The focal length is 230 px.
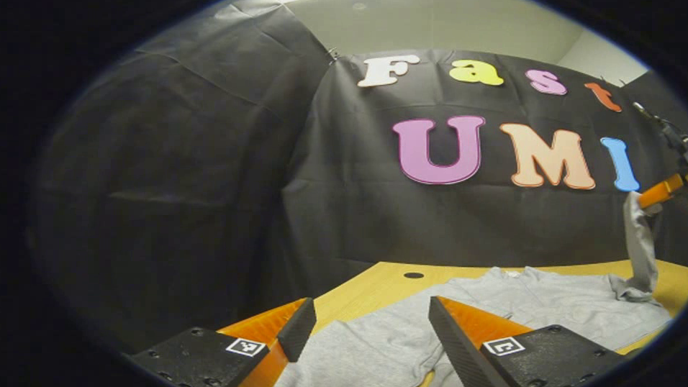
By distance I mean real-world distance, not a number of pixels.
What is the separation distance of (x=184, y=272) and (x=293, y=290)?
44.6cm

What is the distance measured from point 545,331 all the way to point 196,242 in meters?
0.67

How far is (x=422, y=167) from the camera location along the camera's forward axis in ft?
2.26

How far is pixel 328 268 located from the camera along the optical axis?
777 mm

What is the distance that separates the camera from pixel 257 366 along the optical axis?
0.06 metres

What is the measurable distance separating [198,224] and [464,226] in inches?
29.93

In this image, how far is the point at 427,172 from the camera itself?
681 mm

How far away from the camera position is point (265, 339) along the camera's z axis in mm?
79

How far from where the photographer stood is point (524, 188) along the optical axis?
0.55 metres

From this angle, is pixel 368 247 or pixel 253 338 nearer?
pixel 253 338

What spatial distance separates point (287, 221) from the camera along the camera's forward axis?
0.84 m

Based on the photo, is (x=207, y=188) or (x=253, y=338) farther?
(x=207, y=188)

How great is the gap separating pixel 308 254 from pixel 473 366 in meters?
0.80

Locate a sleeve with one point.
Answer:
(640, 249)

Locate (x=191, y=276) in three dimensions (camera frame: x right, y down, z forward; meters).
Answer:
(-0.424, 0.232, 0.480)

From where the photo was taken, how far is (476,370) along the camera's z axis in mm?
47

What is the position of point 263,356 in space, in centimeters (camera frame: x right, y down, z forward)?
(-3.5, 6.9, 6.4)

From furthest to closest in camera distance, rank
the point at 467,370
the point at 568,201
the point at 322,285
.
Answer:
the point at 322,285 > the point at 568,201 > the point at 467,370
